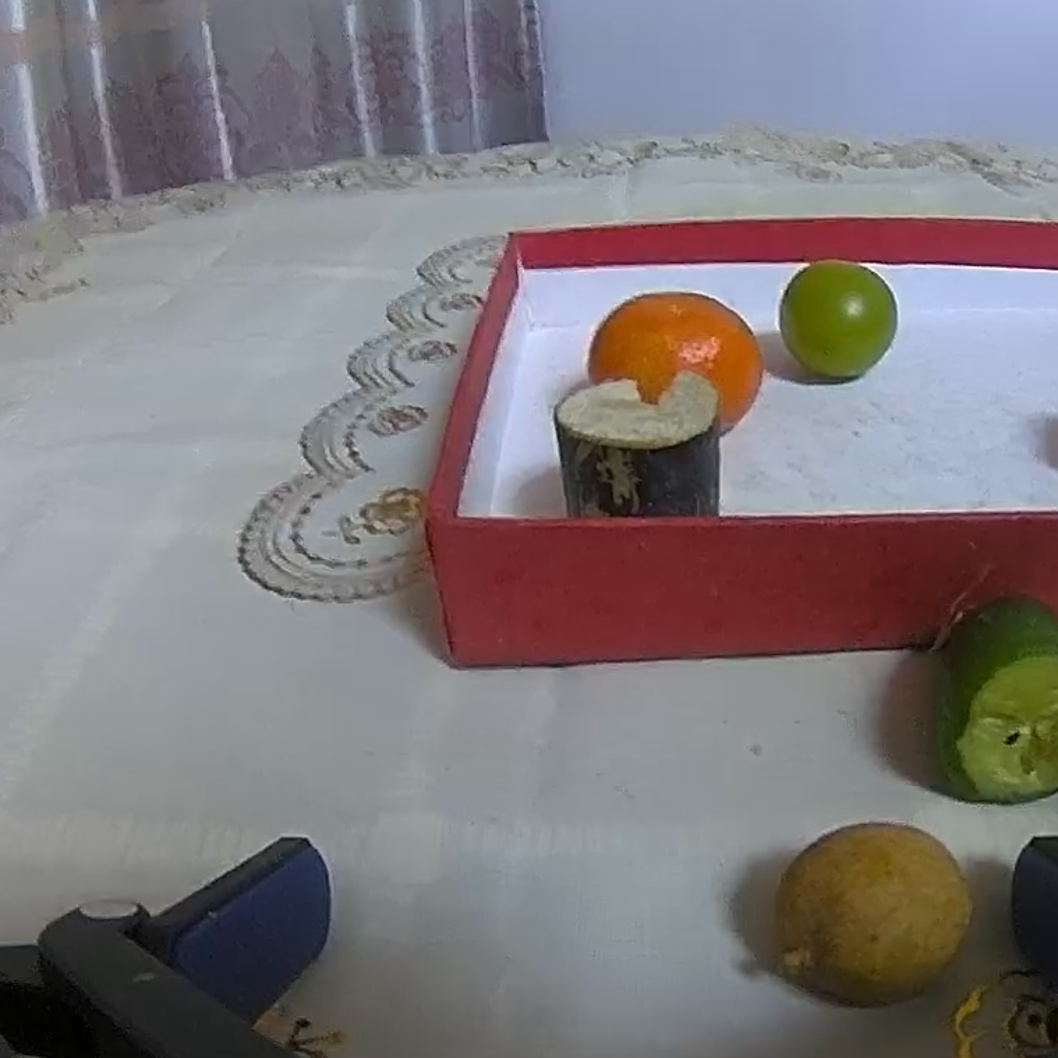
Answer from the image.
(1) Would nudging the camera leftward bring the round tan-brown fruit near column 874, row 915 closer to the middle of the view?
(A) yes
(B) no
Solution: (B)
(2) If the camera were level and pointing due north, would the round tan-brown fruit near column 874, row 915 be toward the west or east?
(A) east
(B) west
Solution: (A)
